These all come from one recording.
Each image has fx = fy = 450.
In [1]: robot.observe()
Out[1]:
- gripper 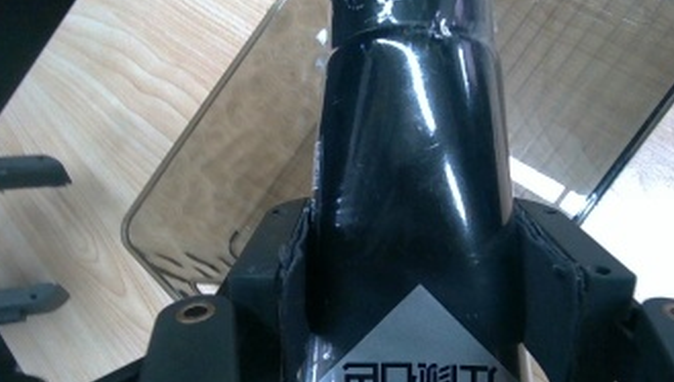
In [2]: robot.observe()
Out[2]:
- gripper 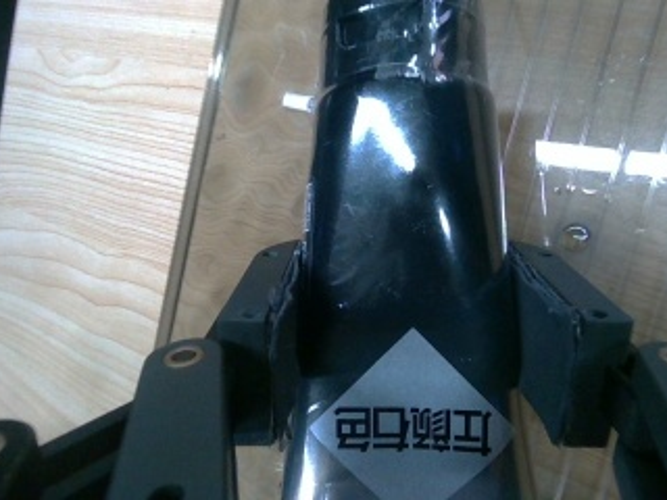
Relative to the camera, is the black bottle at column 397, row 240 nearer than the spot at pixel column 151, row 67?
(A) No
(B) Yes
B
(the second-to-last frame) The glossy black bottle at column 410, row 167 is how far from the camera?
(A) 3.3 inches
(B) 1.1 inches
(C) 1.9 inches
A
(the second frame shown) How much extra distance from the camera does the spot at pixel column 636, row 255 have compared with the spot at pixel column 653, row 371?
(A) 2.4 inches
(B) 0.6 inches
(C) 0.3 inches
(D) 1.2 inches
A
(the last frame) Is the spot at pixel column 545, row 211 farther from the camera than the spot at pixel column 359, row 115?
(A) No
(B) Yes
B
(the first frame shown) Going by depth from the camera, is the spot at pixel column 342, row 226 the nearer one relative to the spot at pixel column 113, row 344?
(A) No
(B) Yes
B
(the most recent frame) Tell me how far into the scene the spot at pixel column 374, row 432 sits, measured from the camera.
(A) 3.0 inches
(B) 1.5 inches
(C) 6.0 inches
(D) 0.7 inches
A
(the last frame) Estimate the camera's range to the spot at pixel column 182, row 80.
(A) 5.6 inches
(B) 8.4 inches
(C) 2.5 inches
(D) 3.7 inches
B
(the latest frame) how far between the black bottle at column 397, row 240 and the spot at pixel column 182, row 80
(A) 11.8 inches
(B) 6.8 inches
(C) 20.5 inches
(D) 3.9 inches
B
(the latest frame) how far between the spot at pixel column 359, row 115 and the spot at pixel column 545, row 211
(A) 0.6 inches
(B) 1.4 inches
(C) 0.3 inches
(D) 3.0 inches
D
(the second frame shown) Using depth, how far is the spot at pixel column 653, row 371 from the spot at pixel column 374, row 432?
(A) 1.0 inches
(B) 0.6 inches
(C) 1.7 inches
C
